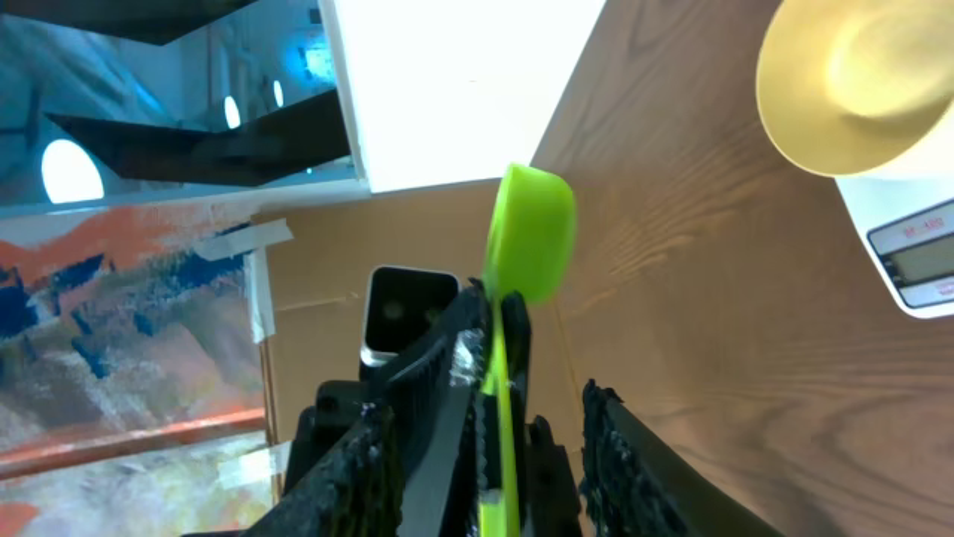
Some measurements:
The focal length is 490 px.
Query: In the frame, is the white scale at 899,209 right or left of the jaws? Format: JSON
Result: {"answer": "right"}
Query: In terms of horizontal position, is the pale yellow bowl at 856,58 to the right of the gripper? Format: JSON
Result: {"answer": true}
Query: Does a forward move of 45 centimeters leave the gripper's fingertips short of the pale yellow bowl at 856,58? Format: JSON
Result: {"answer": false}
